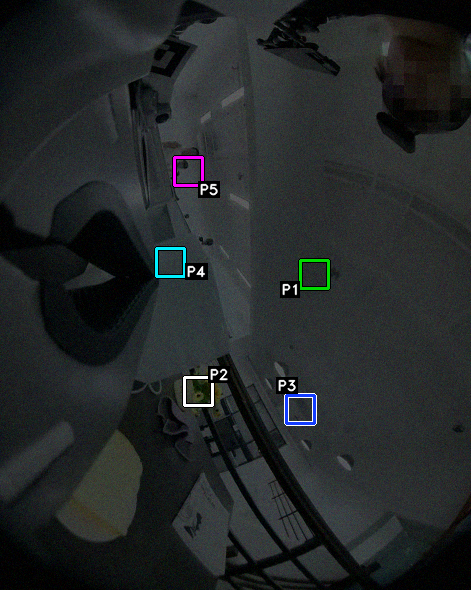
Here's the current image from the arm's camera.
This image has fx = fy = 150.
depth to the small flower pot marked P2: 0.50m
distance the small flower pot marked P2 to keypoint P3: 6.44m
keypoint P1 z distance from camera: 3.27m
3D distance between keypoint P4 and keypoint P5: 6.99m
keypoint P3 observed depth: 4.85m
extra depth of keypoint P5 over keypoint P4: 4.66m
